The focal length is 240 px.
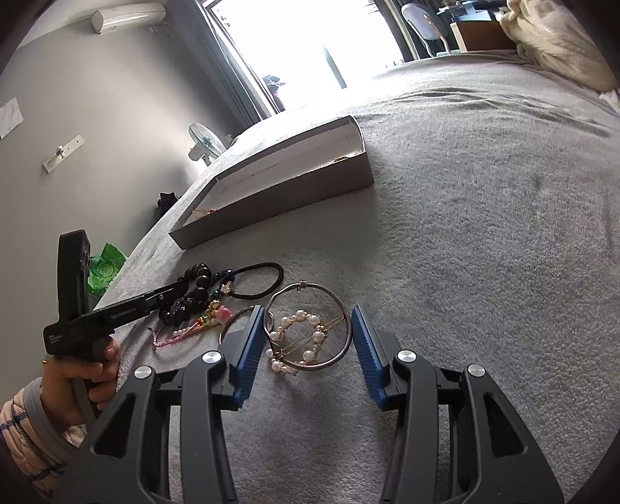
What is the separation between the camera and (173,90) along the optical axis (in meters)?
1.579

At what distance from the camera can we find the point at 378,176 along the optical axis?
23.0cm

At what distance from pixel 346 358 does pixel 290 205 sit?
0.182 metres

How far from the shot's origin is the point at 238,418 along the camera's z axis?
0.105 metres

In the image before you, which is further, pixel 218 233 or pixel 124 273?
pixel 124 273

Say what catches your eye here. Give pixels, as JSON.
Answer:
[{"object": "silver bangle", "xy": [341, 351]}, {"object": "pearl bracelet", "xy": [302, 335]}]

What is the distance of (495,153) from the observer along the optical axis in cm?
16.6

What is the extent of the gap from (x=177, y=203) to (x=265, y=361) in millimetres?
663

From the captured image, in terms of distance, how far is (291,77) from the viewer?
2359 mm

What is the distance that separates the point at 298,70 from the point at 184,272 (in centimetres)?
301.0

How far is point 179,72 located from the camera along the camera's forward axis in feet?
5.344

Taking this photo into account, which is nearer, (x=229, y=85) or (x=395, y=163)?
(x=395, y=163)

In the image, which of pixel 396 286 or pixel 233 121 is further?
pixel 233 121

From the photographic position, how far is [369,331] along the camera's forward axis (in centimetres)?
9.3

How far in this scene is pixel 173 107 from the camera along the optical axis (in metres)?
1.607

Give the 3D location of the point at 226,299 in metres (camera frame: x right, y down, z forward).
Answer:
(-0.071, 0.039, 0.198)

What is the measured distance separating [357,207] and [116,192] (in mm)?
1678

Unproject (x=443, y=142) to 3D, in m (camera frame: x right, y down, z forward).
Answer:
(0.158, -0.130, 0.222)
